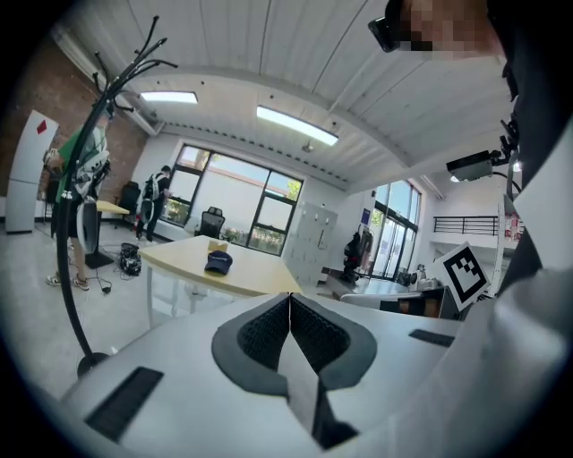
What's the distance to the cap at (218,262) from the camera position?
a: 0.71 meters b: 0.99 meters c: 1.39 meters
Answer: a
Out of the surface at (372,157) and the surface at (306,190), which one is the farther away?
a: the surface at (372,157) b: the surface at (306,190)
Answer: b
Looking at this photo, what's the depth of the surface at (405,189)?
a: 7.89 meters b: 2.77 meters c: 4.68 meters d: 13.31 meters
Answer: c
Would you say the surface at (257,193) or the surface at (187,286) is farther from the camera?
a: the surface at (257,193) b: the surface at (187,286)
Answer: a
Please report the distance between the lens and the surface at (223,175).
a: 5.60 meters b: 1.84 meters c: 3.21 meters d: 9.77 meters
Answer: c
The cap at (218,262) is how far from the surface at (405,189)?
a: 15.06 meters b: 3.22 meters c: 32.54 meters d: 6.96 meters
Answer: d
The surface at (174,226) — depth?
a: 0.59 meters b: 1.65 meters c: 2.77 meters d: 0.98 meters
Answer: c
